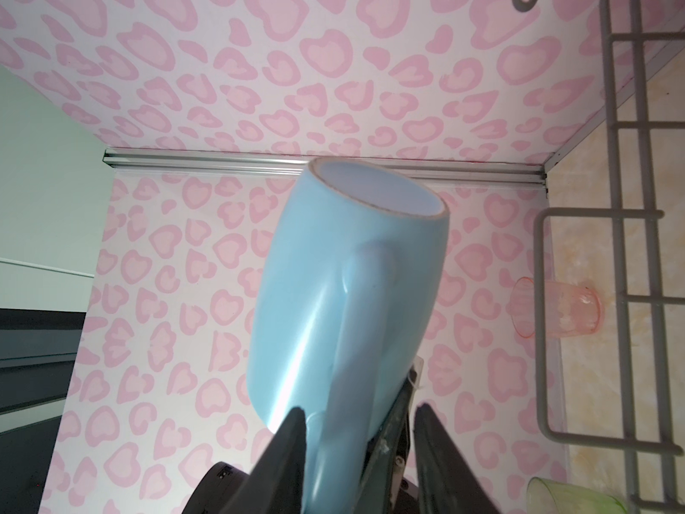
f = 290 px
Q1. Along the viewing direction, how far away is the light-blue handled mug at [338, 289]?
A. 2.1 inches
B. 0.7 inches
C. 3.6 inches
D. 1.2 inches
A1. C

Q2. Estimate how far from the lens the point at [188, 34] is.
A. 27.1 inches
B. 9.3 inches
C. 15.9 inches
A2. C

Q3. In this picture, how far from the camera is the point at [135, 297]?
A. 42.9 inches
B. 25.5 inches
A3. B

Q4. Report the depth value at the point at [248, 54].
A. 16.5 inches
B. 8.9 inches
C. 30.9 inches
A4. A

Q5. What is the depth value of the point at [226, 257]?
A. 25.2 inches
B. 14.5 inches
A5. A

